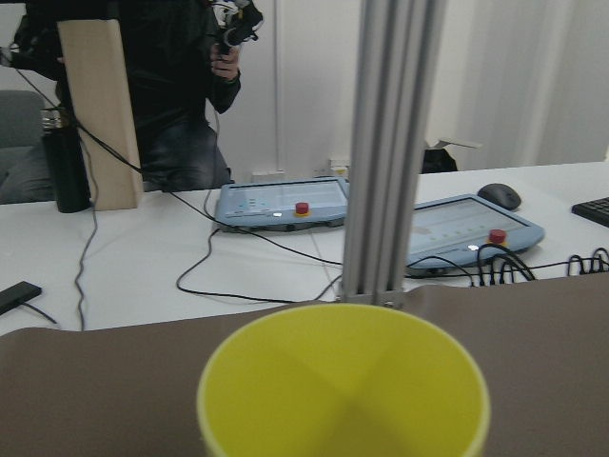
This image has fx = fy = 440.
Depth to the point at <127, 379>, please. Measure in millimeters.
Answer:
389
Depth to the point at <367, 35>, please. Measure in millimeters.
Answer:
327
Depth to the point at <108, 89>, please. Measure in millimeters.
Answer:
795
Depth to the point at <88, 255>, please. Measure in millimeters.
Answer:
720
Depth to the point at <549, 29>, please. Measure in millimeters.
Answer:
2167
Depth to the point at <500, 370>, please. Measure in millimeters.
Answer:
393
